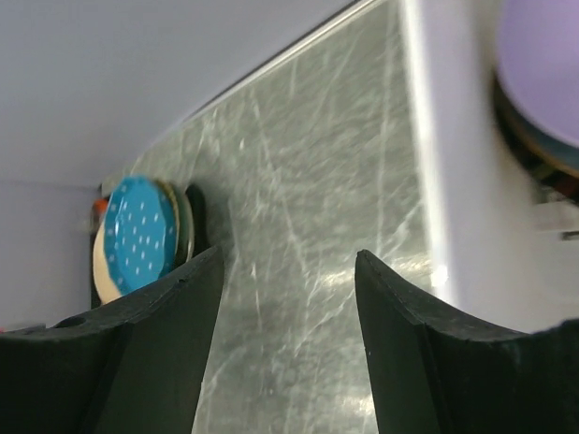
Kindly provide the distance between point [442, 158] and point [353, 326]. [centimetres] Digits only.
26.6
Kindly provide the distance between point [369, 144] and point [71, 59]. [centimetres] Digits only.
41.1
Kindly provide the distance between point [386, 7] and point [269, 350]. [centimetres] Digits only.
45.8
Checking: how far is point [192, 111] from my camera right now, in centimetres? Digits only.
66.5
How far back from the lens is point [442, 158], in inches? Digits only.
8.2
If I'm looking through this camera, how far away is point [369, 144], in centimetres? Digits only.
42.7
